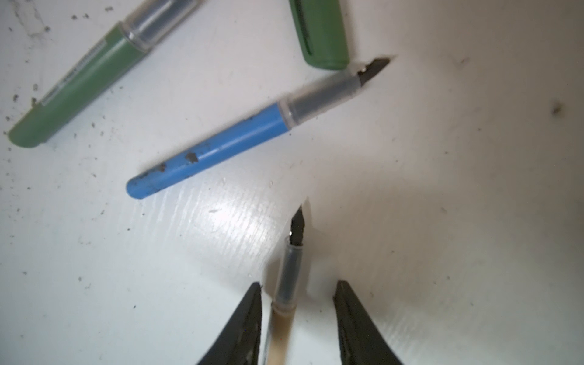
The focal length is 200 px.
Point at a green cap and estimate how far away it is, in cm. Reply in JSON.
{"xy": [317, 15], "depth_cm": 7.1}
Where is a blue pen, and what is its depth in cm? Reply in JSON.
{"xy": [325, 94], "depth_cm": 7.8}
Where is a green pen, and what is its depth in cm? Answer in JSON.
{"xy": [132, 37], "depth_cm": 8.0}
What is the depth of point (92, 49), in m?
0.083
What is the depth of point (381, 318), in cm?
9.8
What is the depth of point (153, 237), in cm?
10.3
